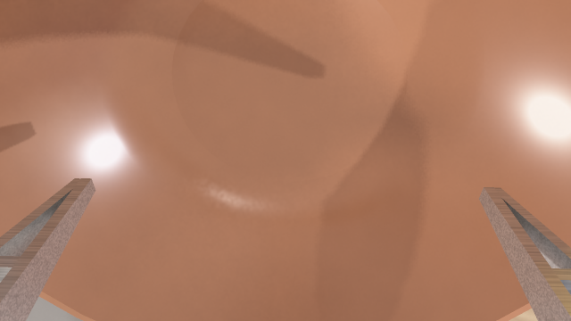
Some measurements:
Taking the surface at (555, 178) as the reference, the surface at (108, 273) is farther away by 0.9 inches.
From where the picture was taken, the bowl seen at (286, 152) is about 5.8 inches away.
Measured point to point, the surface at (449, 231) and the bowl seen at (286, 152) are 2.5 inches apart.
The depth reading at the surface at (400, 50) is 4.8 inches.
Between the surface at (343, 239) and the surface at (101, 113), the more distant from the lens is the surface at (343, 239).
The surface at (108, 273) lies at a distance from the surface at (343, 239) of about 3.4 inches.
